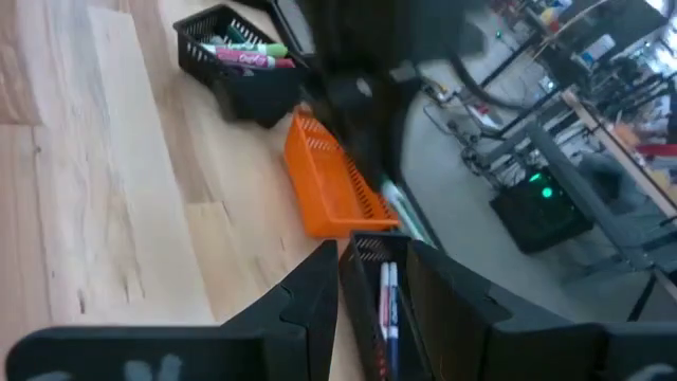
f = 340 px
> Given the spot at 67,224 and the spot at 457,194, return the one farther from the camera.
The spot at 457,194
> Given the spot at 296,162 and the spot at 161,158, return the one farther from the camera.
The spot at 296,162
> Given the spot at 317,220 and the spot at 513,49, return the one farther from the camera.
The spot at 513,49
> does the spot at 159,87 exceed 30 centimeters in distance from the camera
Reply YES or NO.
YES
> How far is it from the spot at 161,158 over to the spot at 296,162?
13.5 centimeters
